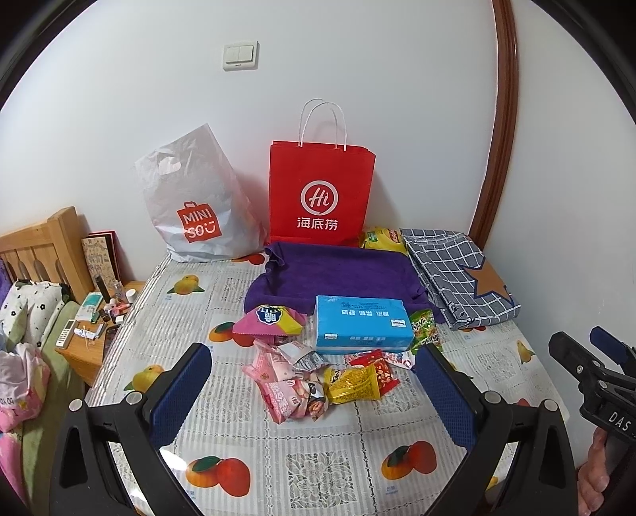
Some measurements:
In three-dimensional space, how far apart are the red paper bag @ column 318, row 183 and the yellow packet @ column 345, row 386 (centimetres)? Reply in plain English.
Going straight from the red paper bag @ column 318, row 183 to the yellow packet @ column 345, row 386 covers 41.2 centimetres.
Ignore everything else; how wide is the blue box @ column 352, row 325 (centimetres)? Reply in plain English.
A grasp on the blue box @ column 352, row 325 requires a jaw opening of about 8.8 centimetres.
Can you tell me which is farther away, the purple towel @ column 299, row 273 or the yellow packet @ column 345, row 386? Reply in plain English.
From the camera's viewpoint, the farther of the purple towel @ column 299, row 273 and the yellow packet @ column 345, row 386 is the purple towel.
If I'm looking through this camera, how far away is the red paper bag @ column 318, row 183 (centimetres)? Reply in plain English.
Measured from the camera, the red paper bag @ column 318, row 183 is 51.4 centimetres away.
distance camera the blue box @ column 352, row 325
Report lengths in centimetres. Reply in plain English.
From where the picture was taken, the blue box @ column 352, row 325 is about 36.1 centimetres away.
